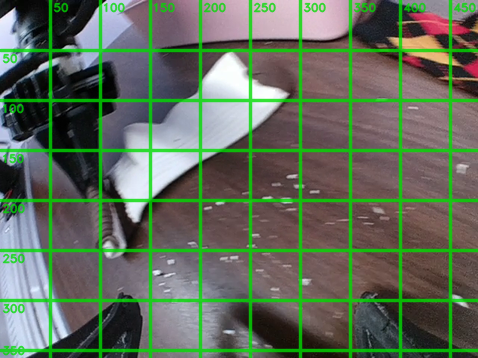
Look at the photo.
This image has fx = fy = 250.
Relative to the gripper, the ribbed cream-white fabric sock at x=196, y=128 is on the left.
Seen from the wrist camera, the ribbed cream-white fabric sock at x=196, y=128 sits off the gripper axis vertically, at 1.8 inches up.
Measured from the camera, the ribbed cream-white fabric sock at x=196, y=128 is 7.4 inches away.
